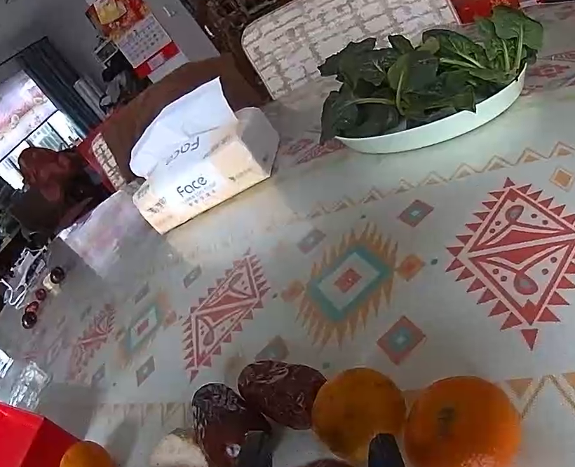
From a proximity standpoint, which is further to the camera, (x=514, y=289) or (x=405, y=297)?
(x=405, y=297)

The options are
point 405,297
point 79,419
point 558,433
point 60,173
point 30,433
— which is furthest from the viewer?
point 60,173

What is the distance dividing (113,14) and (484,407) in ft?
9.503

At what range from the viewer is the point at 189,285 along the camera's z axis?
1.083 ft

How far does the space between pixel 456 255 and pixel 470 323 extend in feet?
0.145

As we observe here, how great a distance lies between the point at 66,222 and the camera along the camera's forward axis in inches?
132.12

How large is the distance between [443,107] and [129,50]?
2759 mm

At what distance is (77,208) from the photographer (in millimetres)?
3459

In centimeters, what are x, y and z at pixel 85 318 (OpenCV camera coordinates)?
(-22.3, 8.3, 42.9)

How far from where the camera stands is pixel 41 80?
5977 millimetres

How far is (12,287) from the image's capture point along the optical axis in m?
0.826

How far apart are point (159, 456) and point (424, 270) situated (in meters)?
0.154

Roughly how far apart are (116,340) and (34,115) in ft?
22.950

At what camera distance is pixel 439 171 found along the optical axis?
26.1 centimetres

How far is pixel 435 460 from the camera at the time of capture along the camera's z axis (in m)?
0.102

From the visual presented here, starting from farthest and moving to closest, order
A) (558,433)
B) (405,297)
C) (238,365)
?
1. (238,365)
2. (405,297)
3. (558,433)

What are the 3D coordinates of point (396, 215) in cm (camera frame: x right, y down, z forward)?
(6.3, -1.2, 24.9)

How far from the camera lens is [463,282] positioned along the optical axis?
0.182 m

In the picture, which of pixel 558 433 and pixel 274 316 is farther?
pixel 274 316

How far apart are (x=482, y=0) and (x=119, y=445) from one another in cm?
221.2

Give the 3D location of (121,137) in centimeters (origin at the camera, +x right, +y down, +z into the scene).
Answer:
(-41.3, -25.8, 101.8)

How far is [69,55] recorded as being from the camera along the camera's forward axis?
6380 mm

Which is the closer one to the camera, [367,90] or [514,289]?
[514,289]
